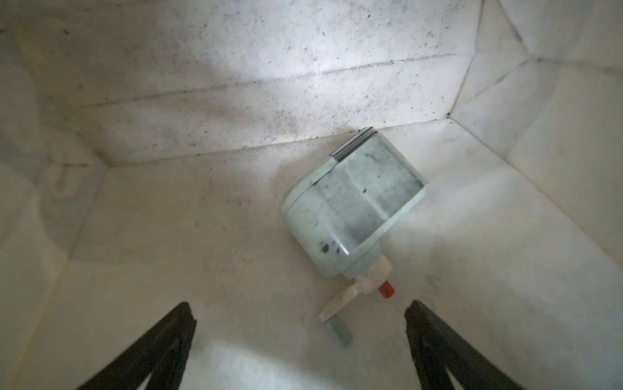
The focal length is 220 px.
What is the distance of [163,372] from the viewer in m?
0.077

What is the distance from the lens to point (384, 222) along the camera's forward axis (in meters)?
0.135

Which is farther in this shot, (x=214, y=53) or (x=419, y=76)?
(x=419, y=76)

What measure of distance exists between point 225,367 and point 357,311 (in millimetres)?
92

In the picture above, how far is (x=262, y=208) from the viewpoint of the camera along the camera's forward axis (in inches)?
7.47

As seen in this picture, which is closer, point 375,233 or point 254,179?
point 375,233

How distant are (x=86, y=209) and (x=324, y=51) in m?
0.239

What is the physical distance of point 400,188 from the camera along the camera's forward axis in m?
0.146

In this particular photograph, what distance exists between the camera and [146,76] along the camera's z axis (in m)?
0.168

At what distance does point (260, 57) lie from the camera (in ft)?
0.563

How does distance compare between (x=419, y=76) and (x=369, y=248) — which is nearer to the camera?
(x=369, y=248)

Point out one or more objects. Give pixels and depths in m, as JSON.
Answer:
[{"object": "thin cream crank", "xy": [338, 301], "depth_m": 0.152}, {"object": "pale green plastic crank sharpener", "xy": [351, 205], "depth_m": 0.140}]

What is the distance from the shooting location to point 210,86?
18.0 cm

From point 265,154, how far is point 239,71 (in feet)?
0.228

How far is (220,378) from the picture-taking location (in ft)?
0.444

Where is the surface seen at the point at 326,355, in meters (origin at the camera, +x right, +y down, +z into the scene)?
(0.015, 0.100, 0.144)

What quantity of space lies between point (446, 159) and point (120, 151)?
31.1 cm

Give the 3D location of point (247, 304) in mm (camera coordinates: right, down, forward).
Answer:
(-40, 74, 155)
